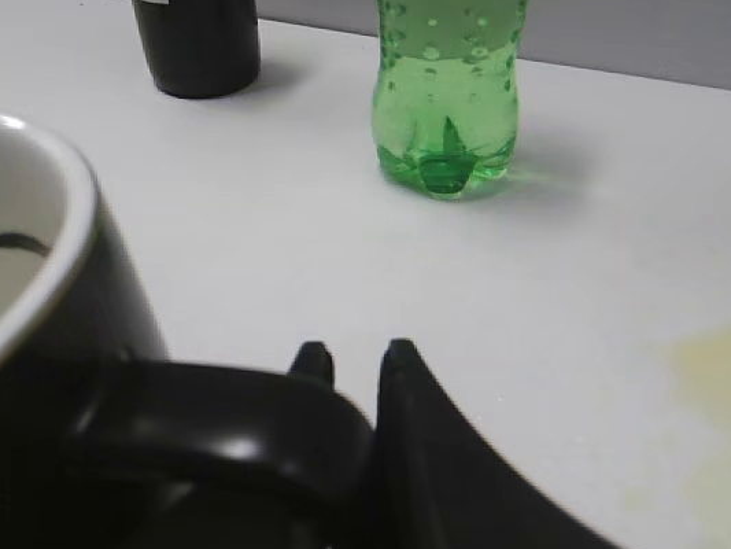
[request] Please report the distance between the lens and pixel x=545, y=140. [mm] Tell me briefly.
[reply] The depth of pixel x=545, y=140 is 305 mm.
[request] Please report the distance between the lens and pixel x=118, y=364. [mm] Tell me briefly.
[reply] The depth of pixel x=118, y=364 is 77 mm.
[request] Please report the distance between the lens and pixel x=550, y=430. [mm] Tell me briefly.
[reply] The depth of pixel x=550, y=430 is 187 mm.
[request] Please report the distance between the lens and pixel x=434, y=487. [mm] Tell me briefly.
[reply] The depth of pixel x=434, y=487 is 76 mm.
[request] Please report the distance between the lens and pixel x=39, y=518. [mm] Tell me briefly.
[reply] The depth of pixel x=39, y=518 is 68 mm.
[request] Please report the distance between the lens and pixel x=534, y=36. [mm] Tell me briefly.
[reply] The depth of pixel x=534, y=36 is 360 mm.
